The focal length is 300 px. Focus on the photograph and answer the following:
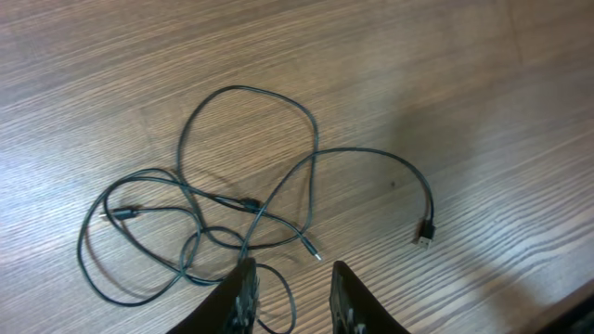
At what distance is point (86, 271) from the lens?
282mm

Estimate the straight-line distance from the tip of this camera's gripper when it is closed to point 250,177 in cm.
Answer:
23.1

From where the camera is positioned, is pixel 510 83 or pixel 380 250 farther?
pixel 510 83

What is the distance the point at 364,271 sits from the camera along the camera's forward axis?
350 millimetres

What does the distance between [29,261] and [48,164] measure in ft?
0.293

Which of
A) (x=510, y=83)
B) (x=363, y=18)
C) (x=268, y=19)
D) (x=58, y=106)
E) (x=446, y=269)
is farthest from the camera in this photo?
(x=510, y=83)

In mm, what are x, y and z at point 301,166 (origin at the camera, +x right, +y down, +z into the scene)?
(4, -1, 333)

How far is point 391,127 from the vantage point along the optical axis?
1.178ft

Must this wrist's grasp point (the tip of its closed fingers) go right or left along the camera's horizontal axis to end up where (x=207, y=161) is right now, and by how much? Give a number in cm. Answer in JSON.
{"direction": "left", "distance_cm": 9.2}

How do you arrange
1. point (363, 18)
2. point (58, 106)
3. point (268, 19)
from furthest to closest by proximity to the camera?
point (363, 18) > point (268, 19) > point (58, 106)

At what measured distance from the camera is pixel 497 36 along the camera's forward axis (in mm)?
397

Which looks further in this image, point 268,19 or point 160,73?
point 268,19

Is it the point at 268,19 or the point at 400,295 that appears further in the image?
the point at 400,295

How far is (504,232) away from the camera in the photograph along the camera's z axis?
39.8 cm

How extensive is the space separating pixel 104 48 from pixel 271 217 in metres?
0.234

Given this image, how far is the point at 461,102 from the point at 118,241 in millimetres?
424

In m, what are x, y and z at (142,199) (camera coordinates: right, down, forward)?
(-0.152, 0.032, 0.294)

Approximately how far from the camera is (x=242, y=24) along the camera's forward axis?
319mm

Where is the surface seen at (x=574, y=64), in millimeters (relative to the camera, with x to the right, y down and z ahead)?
(398, -149, 429)

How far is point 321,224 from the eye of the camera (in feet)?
1.109

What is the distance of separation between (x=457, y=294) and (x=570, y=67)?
14.25 inches

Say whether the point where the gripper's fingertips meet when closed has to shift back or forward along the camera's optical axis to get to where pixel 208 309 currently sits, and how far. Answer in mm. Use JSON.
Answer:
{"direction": "back", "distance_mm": 33}

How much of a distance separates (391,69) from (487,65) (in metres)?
0.144

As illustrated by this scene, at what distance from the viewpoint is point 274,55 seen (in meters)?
0.326

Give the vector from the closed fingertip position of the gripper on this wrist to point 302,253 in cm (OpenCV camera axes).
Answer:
(0.6, 6.1, 23.7)

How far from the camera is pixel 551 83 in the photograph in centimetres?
41.9

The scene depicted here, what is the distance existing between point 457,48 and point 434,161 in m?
0.149
